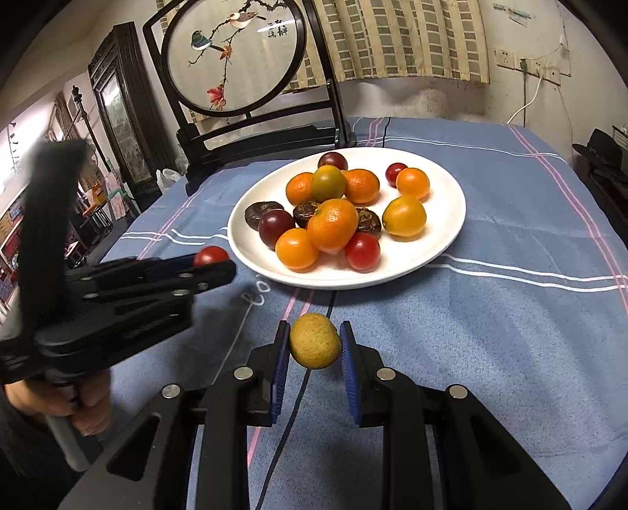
Operator: Guess how far the small yellow fruit at (314, 340) is from the lens.
(A) 3 in
(B) 6 in
(C) 9 in
(D) 4 in
Robot: D
Operator: Distance of pixel (297, 143) from the lens?
(A) 8 in
(B) 32 in
(C) 16 in
Robot: C
Operator: Estimate the distance that separates the dark wooden chair at (274, 144) and the small yellow fruit at (314, 340).
(A) 30 in
(B) 17 in
(C) 53 in
(D) 9 in
Robot: B
Operator: From the camera's viewpoint, is the dark wooden chair at (274, 144) closer in than pixel (150, 269)?
(A) No
(B) Yes
Robot: A
Operator: Could you tell me how far apart pixel (150, 269) and pixel (517, 317) really are?
(A) 11 in
(B) 21 in
Robot: A
